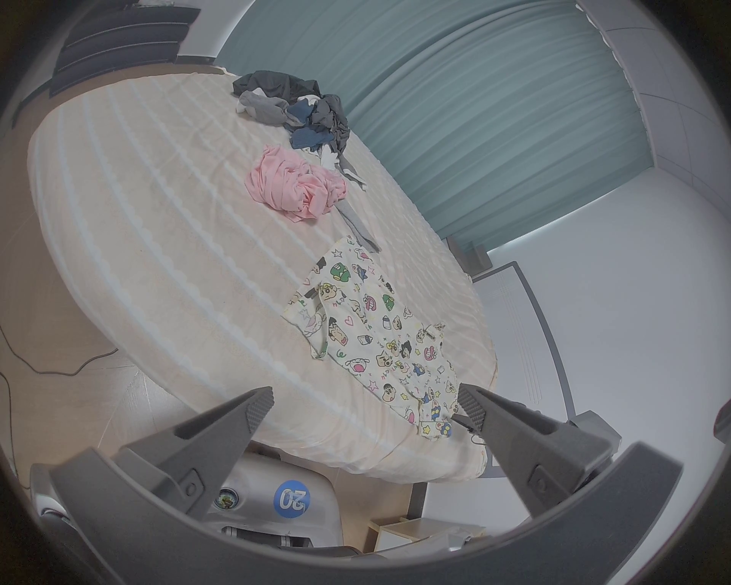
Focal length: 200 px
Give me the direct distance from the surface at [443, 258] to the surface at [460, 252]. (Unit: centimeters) About 71.7 cm.
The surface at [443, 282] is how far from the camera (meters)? About 1.040 m.
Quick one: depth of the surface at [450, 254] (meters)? About 1.319 m.
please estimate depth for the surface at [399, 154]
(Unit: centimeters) About 133.2 cm.
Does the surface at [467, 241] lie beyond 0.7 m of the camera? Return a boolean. True
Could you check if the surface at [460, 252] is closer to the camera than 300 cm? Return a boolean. True
